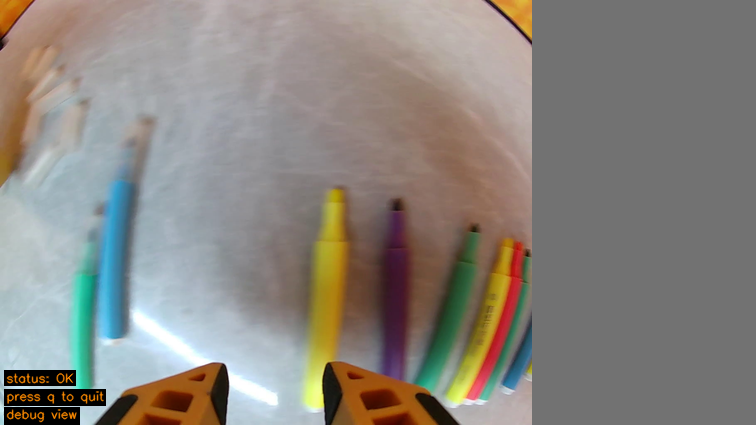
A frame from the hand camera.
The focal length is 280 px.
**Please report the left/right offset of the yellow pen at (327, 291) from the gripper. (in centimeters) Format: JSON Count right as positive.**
{"right_cm": 2.7}

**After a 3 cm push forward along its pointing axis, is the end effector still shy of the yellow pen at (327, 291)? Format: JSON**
{"value": true}

